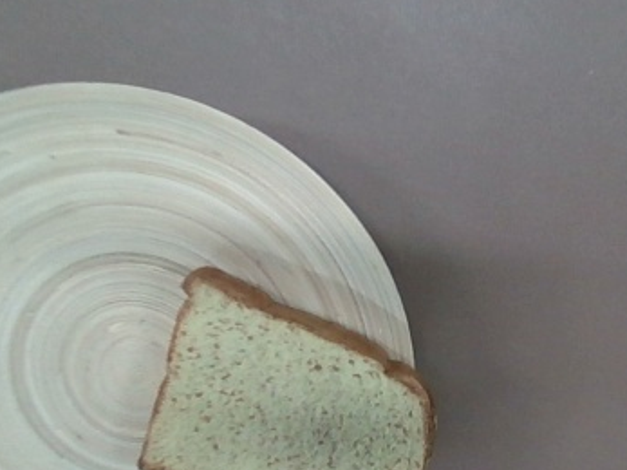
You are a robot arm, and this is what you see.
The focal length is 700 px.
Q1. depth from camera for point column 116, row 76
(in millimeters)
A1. 364 mm

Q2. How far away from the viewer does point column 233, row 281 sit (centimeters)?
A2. 35.6 cm

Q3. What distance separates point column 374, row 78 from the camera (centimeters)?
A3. 35.6 cm

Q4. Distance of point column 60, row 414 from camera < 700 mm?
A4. yes

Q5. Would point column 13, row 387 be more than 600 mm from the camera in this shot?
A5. no

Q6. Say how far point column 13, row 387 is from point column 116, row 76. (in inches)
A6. 6.9 in

